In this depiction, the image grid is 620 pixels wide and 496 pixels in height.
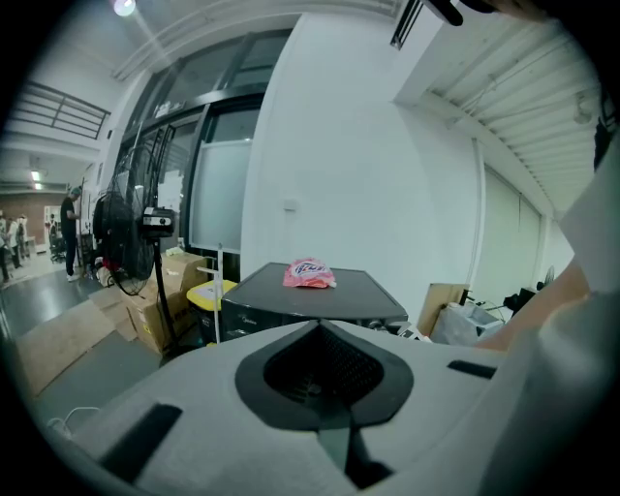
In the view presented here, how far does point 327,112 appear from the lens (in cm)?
94.0

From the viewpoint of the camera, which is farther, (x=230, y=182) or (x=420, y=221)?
(x=230, y=182)

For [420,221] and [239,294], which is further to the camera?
[420,221]

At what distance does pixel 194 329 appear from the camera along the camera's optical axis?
3.318 feet

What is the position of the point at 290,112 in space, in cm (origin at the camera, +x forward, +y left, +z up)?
(94.4, 19.5, 110.9)

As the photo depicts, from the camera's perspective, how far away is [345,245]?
43.07 inches

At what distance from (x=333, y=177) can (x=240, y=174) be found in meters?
0.984

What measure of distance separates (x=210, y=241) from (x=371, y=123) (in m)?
1.948

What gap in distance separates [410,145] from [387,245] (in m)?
0.894

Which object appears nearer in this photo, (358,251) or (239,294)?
(239,294)

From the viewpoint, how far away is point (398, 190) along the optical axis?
102.7 centimetres

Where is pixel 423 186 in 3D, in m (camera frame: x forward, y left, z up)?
(1.018, -0.929, 0.519)

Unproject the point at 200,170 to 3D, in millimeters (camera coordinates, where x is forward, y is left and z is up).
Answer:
(1327, 1317, 901)

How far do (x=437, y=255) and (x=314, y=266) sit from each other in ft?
3.961

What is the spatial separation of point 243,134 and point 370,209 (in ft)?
5.276

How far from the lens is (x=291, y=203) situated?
3.463ft

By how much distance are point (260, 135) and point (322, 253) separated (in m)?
1.073

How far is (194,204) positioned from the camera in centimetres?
138.2

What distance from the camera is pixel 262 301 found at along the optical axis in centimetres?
41.1

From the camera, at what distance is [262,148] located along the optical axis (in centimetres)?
98.5

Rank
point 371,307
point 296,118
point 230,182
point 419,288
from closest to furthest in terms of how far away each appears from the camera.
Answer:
point 371,307, point 296,118, point 419,288, point 230,182

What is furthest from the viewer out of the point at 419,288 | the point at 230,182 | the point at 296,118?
the point at 230,182

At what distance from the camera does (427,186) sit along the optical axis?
1017 millimetres
